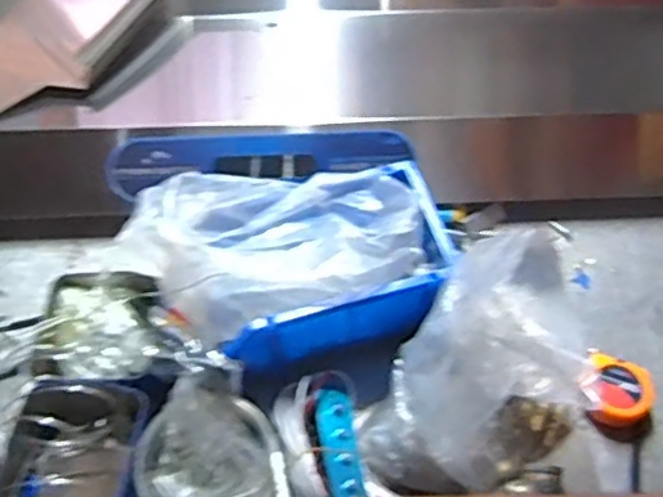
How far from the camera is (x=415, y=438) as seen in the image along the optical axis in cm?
68.6

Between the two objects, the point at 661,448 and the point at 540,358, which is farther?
the point at 661,448

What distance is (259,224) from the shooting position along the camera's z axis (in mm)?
753

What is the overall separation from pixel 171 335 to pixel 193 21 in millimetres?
606

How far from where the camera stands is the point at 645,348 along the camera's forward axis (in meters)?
0.816

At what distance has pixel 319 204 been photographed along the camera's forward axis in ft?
2.520

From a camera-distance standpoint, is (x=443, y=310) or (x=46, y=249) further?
(x=46, y=249)

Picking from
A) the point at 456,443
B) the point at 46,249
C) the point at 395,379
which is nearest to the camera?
the point at 456,443

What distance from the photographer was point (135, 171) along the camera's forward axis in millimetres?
850

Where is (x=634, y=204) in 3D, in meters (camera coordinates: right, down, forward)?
(0.369, -0.054, 0.909)

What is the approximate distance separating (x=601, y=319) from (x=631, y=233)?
13.1 centimetres

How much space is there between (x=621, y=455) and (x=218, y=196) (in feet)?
1.534

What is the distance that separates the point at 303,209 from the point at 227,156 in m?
0.144

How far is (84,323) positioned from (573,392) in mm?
447

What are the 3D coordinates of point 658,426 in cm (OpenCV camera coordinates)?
(33.1, 18.0, 76.6)

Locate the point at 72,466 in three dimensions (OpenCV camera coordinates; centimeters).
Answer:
(-22.6, 19.0, 68.3)

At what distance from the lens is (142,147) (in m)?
0.841

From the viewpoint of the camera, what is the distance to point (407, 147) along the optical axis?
852mm

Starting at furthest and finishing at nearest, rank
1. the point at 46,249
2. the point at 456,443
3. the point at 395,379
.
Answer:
the point at 46,249 > the point at 395,379 > the point at 456,443

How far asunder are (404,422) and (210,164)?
35.6 cm

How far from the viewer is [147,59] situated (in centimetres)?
107.8

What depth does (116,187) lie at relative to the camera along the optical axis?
0.864 metres

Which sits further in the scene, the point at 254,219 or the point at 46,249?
the point at 46,249
